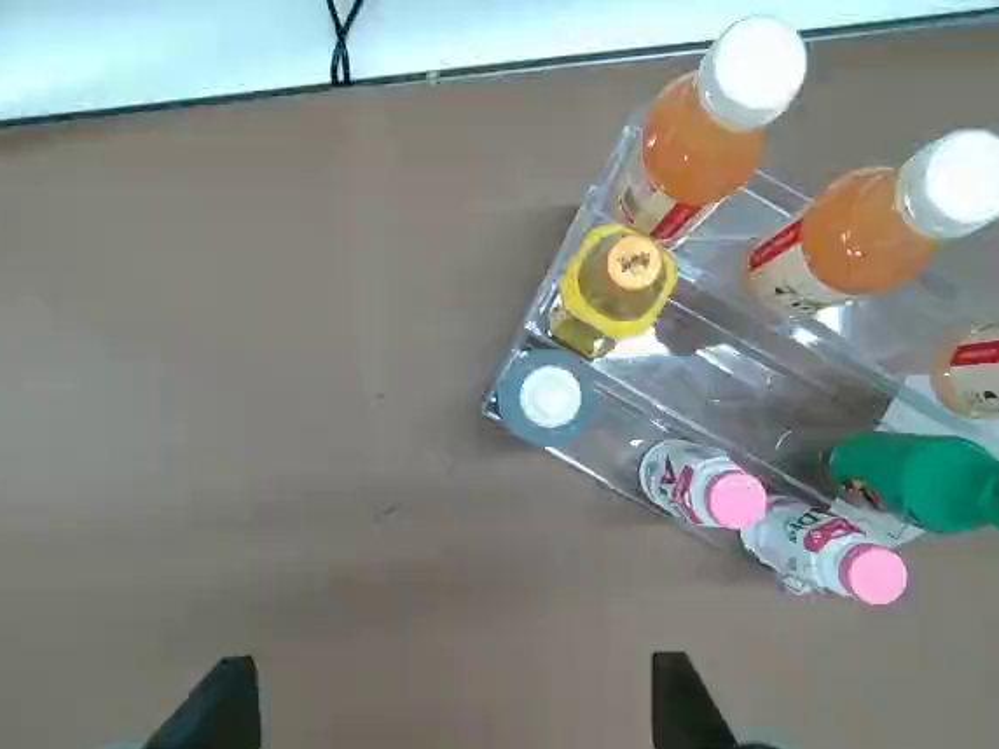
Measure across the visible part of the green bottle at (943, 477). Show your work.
Physical span ≈ 6.2 cm
Opposite edges: (937, 532), (948, 436)
Span in the image = √((948 - 937)² + (532 - 436)²) = 97 px
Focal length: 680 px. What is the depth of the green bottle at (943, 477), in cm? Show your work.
Distance = focal length × physical span / span in the image = 680 × 6.2 / 97 = 43.5 cm
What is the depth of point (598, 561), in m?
0.654
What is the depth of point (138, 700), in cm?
66.8
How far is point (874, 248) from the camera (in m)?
0.319
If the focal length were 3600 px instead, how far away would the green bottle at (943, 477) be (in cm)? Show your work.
Distance = focal length × physical span / span in the image = 3600 × 6.2 / 97 = 230.1 cm
